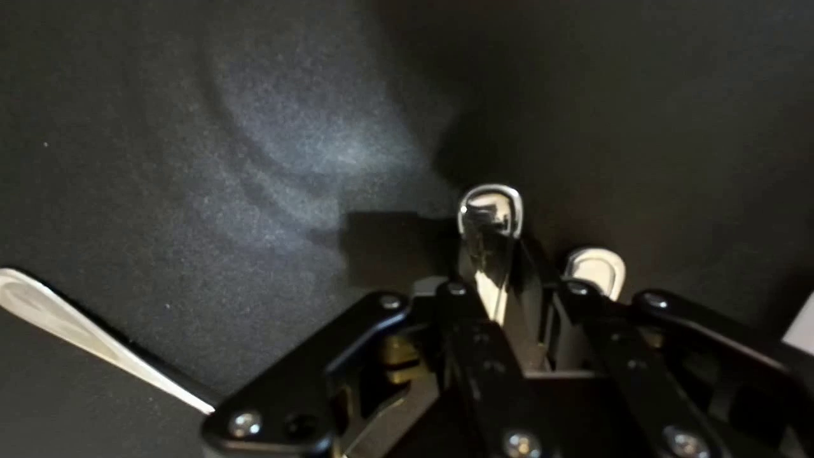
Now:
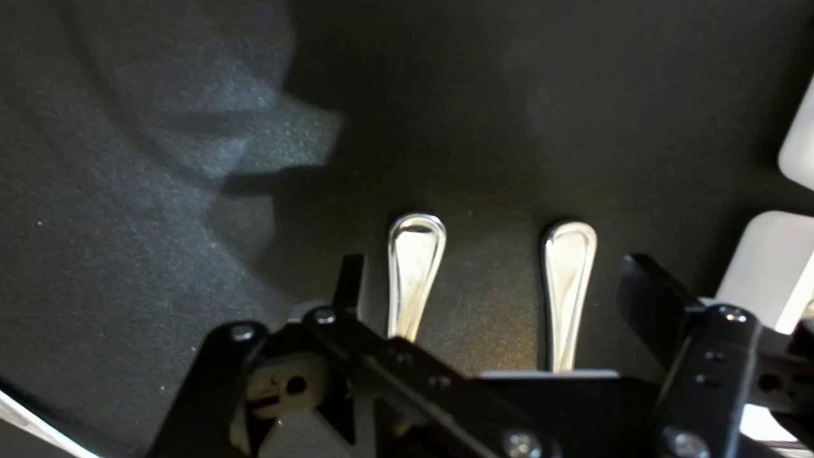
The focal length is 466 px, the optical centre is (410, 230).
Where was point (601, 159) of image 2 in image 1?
[643, 183]
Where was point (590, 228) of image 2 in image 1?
[619, 259]
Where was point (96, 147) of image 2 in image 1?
[112, 77]
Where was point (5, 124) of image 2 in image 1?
[33, 41]
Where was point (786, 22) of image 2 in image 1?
out of view
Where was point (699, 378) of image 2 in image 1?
on the gripper
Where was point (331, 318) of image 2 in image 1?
on the gripper
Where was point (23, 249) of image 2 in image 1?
[27, 169]
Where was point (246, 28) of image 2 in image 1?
out of view
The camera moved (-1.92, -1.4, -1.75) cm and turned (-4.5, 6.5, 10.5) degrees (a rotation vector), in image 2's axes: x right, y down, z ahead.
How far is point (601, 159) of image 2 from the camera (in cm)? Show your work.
In image 1: (643, 183)
Lens distortion: small
With the camera's turn undone = (643, 183) rotated by (4.5, -6.5, -10.5) degrees = (568, 113)
Parallax in y = 113 − 159 = -46 px
Pixels from centre = 113 − 230 = -117 px
Depth = (focal length × move down − pixels from centre × move ahead) ÷ parallax = (466 × (-1.4) − (-117) × (-1.75)) ÷ (-46) = (-652.4 − 204.75) ÷ (-46) = -857.15 ÷ (-46) = 18.6 cm
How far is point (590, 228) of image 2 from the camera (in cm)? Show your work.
In image 1: (619, 259)
Lens distortion: small
With the camera's turn undone = (619, 259) rotated by (4.5, -6.5, -10.5) degrees = (557, 190)
Parallax in y = 190 − 228 = -38 px
Pixels from centre = 190 − 230 = -40 px
Depth = (focal length × move down − pixels from centre × move ahead) ÷ parallax = (466 × (-1.4) − (-40) × (-1.75)) ÷ (-38) = (-652.4 − 70) ÷ (-38) = -722.4 ÷ (-38) = 19.0 cm
